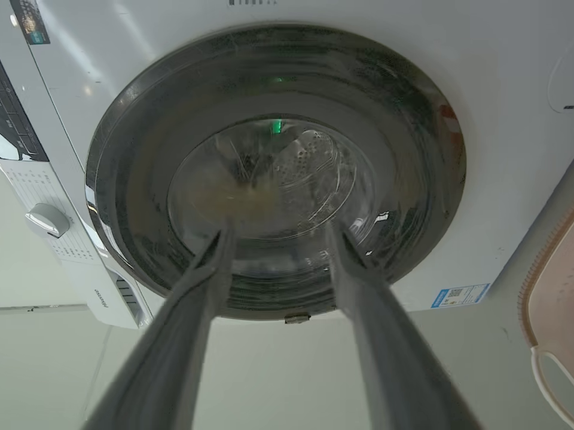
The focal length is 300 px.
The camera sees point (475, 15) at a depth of 0.314 metres.
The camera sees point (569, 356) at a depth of 0.396 metres.
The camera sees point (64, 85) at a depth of 0.328 metres.
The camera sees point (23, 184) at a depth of 0.411 metres.
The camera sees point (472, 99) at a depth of 0.369 metres.
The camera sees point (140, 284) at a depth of 0.513 metres.
